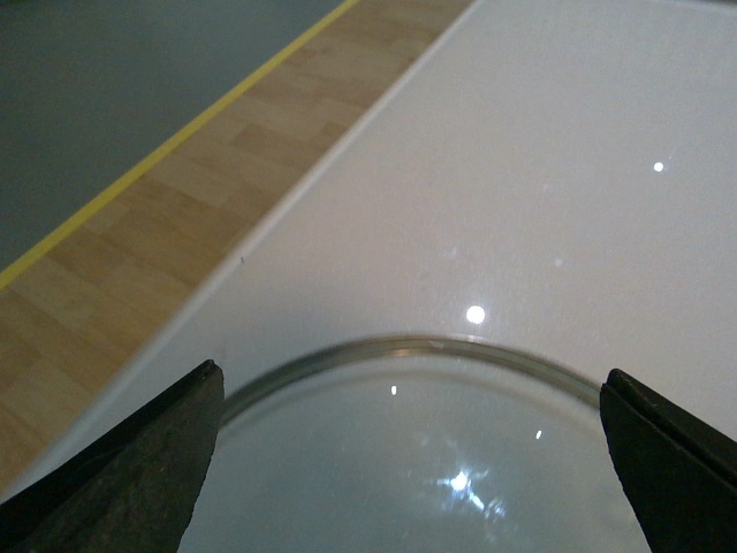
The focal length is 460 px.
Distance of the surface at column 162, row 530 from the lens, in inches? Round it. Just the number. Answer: 3
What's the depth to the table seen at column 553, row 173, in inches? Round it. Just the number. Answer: 11
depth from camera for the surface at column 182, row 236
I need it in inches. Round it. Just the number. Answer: 51
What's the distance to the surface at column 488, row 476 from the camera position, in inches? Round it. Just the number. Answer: 7
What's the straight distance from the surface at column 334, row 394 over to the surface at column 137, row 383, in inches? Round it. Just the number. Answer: 4
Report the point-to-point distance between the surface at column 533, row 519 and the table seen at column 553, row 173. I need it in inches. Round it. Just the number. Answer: 8
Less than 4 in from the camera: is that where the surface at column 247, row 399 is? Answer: no
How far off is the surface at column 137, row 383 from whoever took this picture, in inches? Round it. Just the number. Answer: 8
